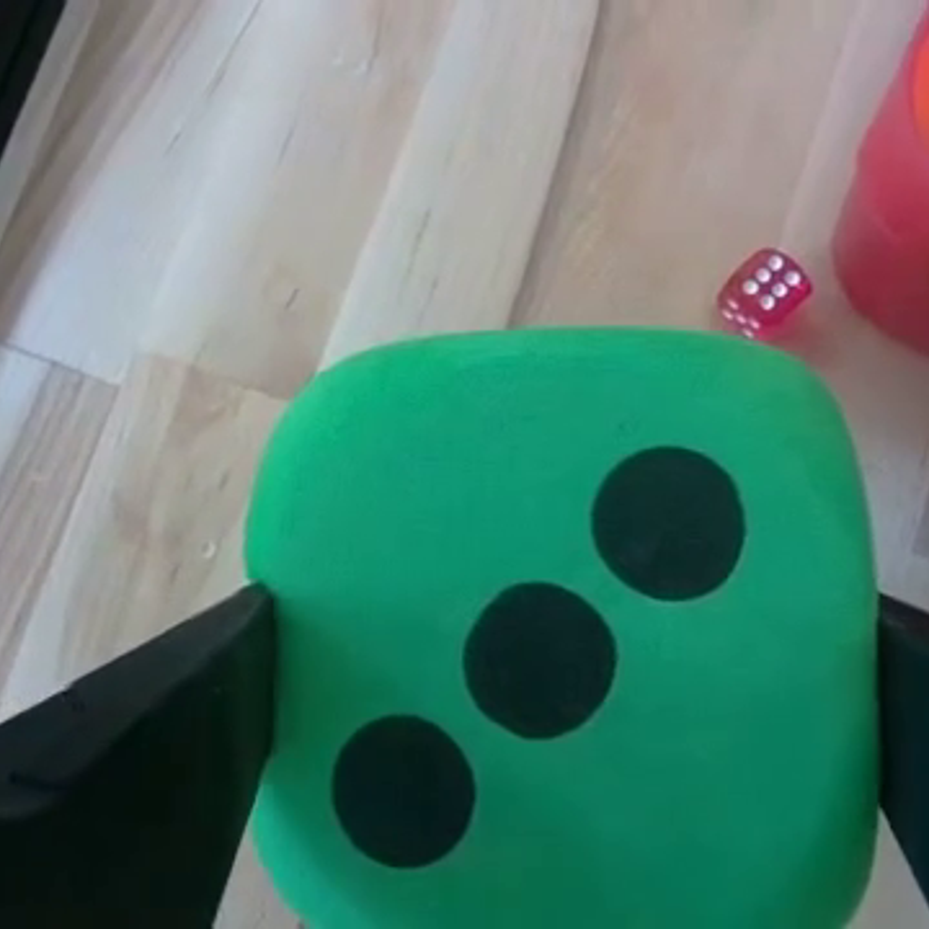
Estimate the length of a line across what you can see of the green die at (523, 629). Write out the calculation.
Physical span ≈ 6.9 cm
Endpoints: (279, 629), (873, 629)
Span in the image = 873 - 279 = 594 px
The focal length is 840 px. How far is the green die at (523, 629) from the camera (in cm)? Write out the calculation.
Distance from the camera = focal length · physical span / span in the image = 840 · 6.9 / 594 = 9.8 cm
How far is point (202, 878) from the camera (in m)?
0.08
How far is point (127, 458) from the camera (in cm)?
18.9
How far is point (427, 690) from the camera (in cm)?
9.6
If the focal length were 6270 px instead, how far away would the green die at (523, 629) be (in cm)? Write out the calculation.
Distance from the camera = focal length · physical span / span in the image = 6270 · 6.9 / 594 = 72.8 cm
